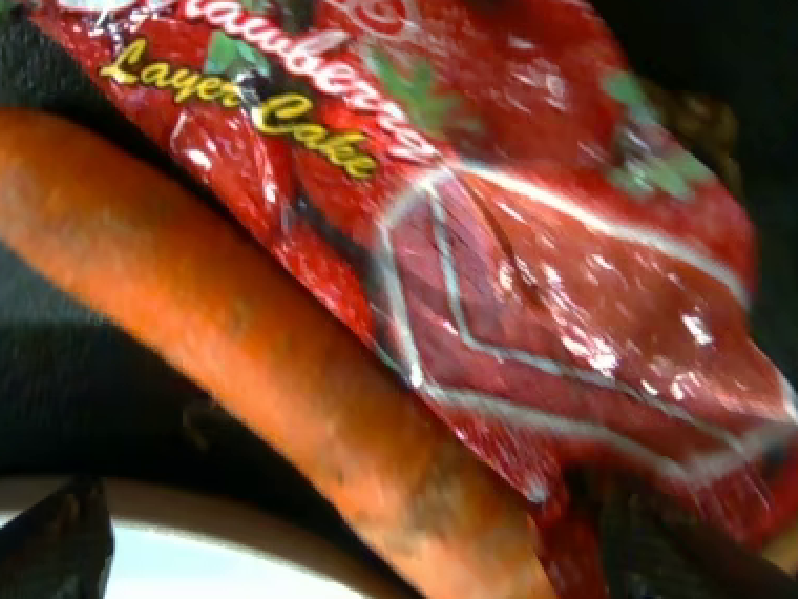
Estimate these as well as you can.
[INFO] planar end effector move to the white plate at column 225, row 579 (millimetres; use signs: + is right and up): (-26, -45)
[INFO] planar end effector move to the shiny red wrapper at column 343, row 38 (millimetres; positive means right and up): (-1, 61)
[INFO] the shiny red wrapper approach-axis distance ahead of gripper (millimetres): 18
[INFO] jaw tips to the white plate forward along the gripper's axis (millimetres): 25
